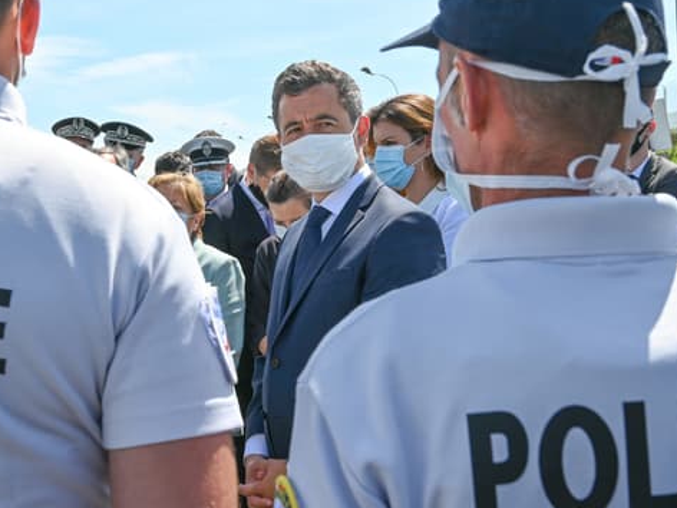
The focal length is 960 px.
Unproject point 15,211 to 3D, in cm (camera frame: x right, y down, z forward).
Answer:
(-49, -6, 144)

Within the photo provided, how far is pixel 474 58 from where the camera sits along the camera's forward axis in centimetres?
144

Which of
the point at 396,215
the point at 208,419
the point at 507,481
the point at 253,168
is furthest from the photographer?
the point at 253,168

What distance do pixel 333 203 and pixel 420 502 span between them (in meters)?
2.23

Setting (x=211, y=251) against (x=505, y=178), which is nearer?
(x=505, y=178)

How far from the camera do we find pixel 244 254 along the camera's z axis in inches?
271

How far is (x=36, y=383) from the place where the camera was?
1.45 metres

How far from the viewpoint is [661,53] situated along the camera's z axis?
145 cm

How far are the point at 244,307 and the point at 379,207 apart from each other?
232cm

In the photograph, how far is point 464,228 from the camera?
1461 mm

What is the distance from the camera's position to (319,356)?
1.37 m

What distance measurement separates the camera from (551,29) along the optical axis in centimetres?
136

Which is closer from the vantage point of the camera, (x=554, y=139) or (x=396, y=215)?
(x=554, y=139)

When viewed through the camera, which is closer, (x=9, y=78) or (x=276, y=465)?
(x=9, y=78)

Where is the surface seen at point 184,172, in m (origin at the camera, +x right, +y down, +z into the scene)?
(-1.06, -0.56, 6.55)

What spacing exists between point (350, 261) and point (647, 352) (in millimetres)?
1920

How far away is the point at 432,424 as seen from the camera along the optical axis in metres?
1.29

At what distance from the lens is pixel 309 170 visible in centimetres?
380

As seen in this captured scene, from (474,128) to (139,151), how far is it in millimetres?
7234

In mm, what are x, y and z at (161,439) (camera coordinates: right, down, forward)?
(-275, 288, 1485)

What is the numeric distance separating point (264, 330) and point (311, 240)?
203 centimetres

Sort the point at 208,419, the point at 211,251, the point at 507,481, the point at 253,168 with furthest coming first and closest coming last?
the point at 253,168, the point at 211,251, the point at 208,419, the point at 507,481

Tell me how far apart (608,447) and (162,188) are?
4.52 meters
